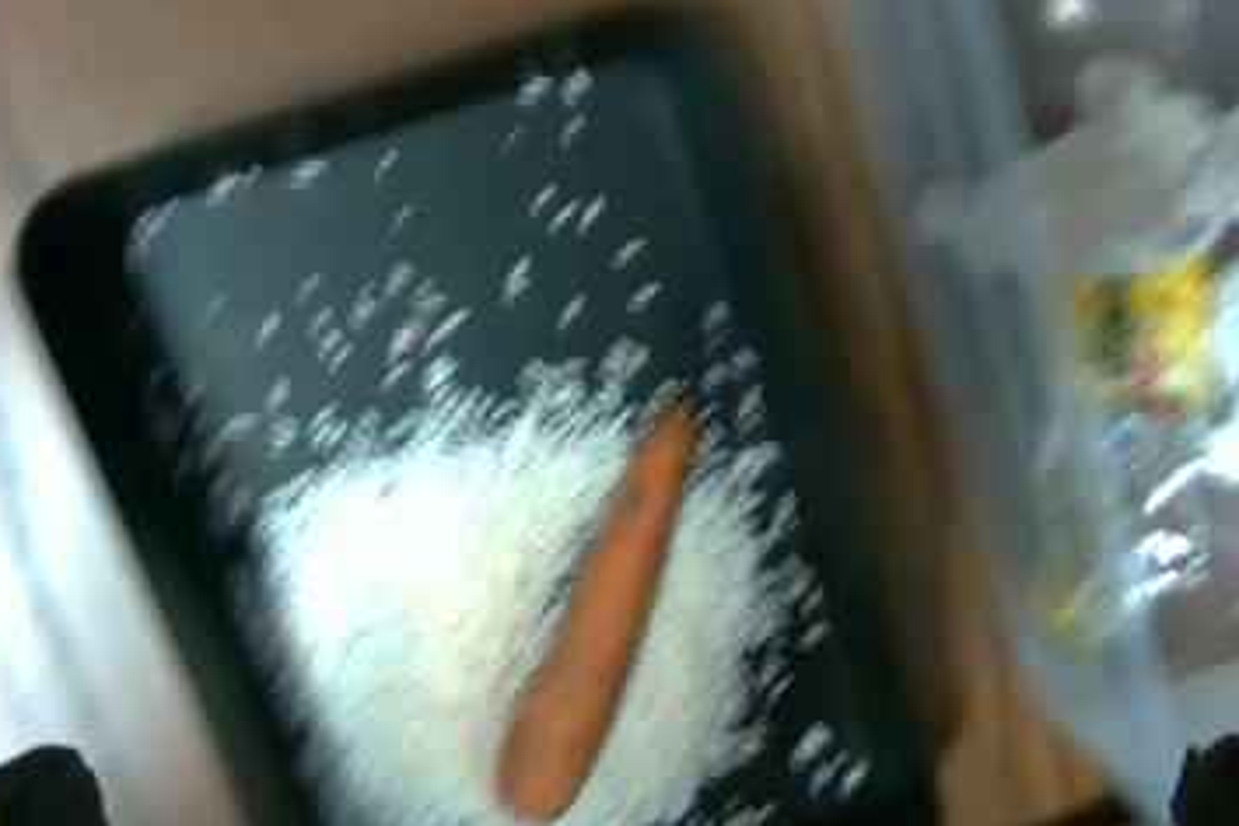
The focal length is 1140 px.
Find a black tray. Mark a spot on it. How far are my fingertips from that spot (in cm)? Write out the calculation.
Where the fingertips would meet: pixel (622, 803), depth ≈ 9.5 cm
Black tray: pixel (141, 316), depth ≈ 31.7 cm
Ahead = object depth - fingertip depth = 31.7 - 9.5 = 22.2 cm
Right of the fingertips ≈ -13.6 cm
Down from the fingertips ≈ -5.7 cm
Total distance = √(ahead² + right² + down²) = √(22.2² + (-13.6)² + (-5.7)²) = 26.7 cm
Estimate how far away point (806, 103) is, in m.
0.344
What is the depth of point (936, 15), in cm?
26.3
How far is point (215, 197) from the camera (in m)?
0.315
